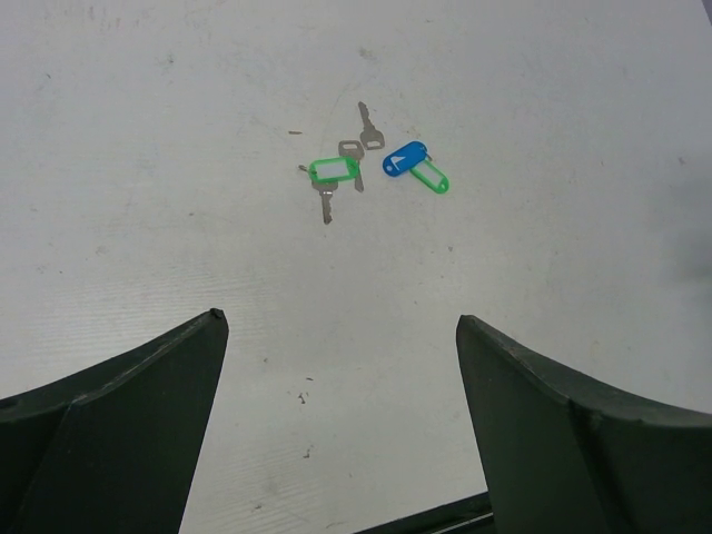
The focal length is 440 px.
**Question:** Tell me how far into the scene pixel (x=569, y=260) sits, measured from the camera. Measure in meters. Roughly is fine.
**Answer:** 0.47

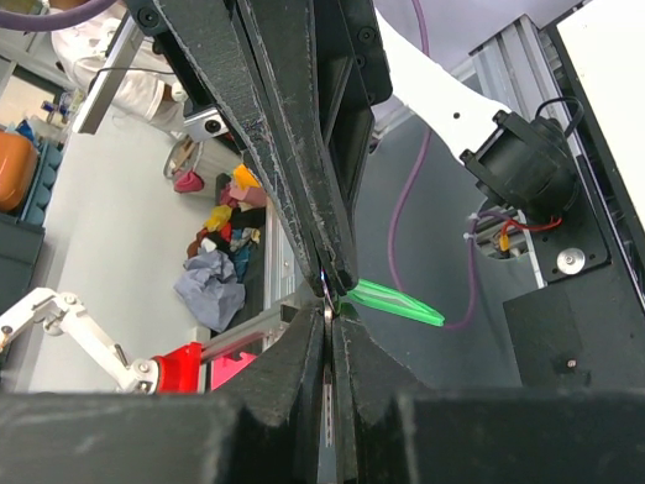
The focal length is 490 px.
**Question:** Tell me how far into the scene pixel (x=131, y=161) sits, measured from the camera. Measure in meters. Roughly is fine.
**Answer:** 2.68

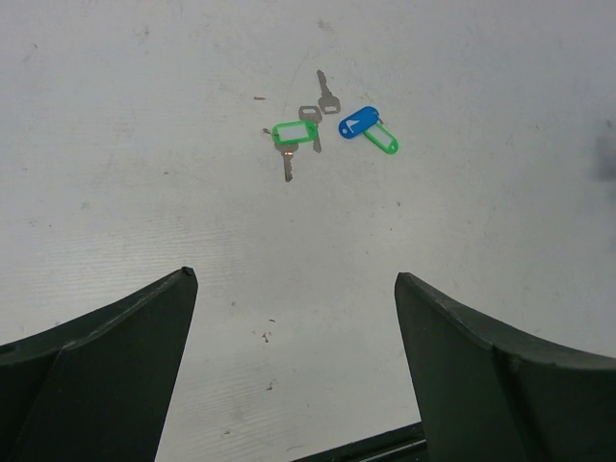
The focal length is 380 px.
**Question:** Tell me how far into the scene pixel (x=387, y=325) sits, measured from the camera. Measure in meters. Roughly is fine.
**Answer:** 0.38

